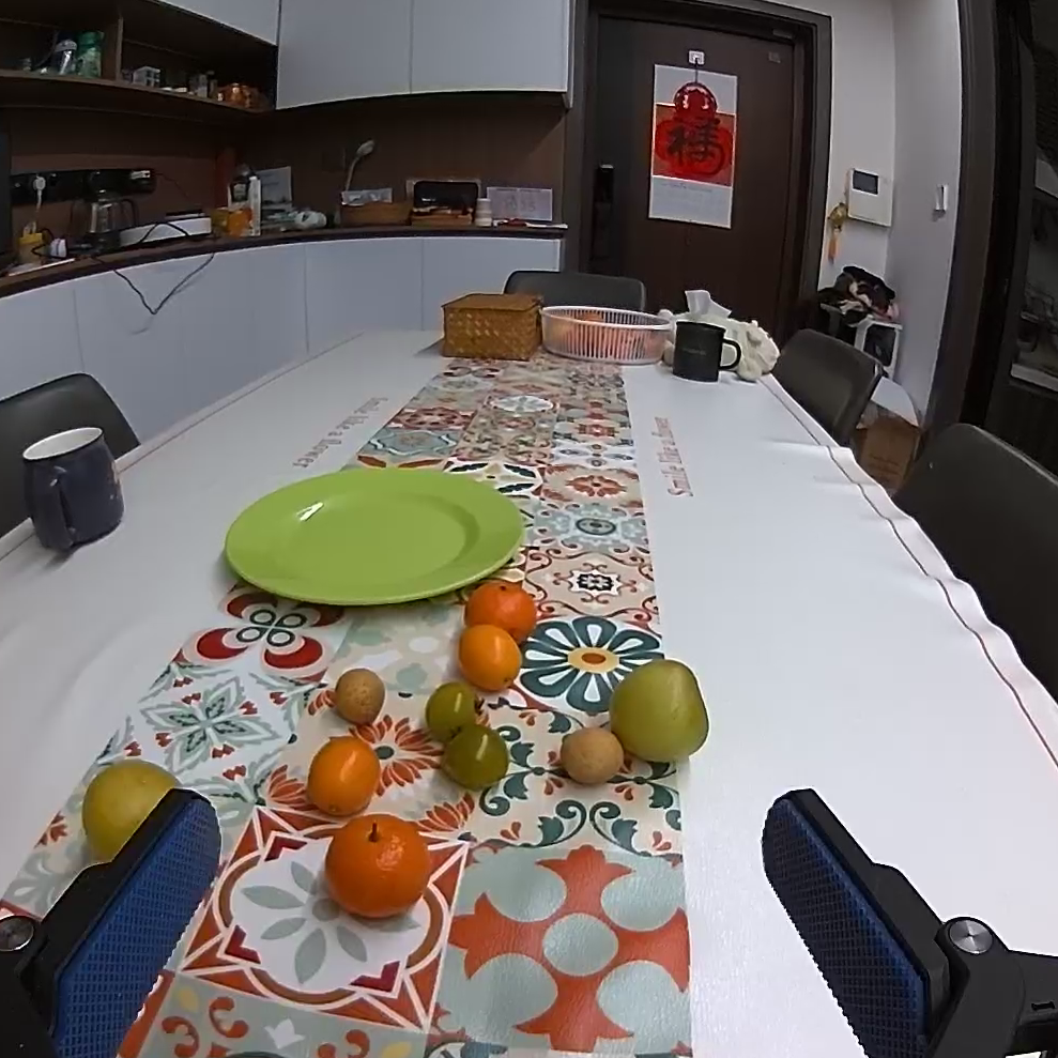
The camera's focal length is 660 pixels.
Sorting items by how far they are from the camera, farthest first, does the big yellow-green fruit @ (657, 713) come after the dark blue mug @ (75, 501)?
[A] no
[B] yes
B
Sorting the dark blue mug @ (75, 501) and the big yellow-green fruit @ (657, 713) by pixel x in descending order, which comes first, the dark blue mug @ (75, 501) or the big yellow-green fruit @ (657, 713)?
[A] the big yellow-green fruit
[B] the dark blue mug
A
